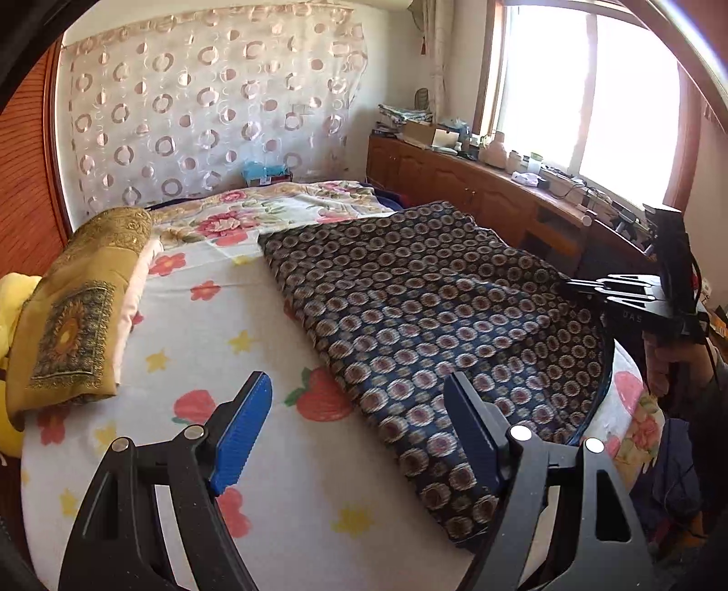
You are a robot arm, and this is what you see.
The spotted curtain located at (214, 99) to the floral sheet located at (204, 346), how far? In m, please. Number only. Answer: 1.89
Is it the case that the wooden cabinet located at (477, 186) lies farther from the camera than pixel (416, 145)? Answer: no
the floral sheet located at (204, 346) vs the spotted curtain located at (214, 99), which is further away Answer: spotted curtain
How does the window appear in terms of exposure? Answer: Overexposed and bright white.
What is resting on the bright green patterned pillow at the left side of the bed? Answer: The patterned pillow at the left side of the bed is golden brown rather than bright green, and nothing is resting on it.
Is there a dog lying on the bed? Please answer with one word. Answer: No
